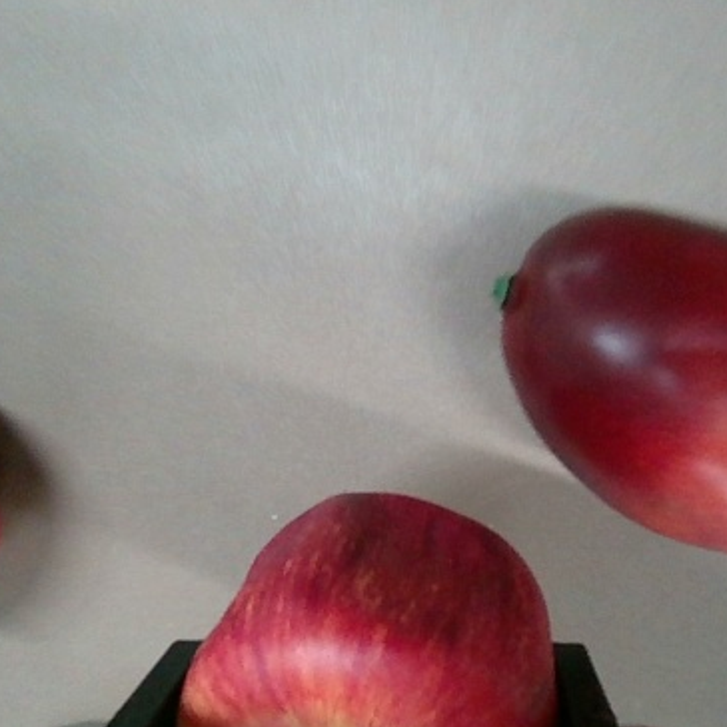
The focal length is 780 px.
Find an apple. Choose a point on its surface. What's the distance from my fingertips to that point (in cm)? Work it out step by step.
Where the fingertips would meet: pixel (377, 700), depth ~ 16.4 cm
Apple: pixel (368, 708), depth ~ 11.7 cm
Forward = object depth - fingertip depth = 11.7 - 16.4 = -4.7 cm
Right of the fingertips ~ 0.2 cm
Down from the fingertips ~ -1.7 cm
Straight-line distance = sqrt(forward**2 + right**2 + down**2) = sqrt((-4.7)**2 + 0.2**2 + (-1.7)**2) = 5.0 cm
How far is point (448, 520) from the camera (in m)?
0.15
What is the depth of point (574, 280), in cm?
15.0
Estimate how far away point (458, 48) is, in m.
0.19
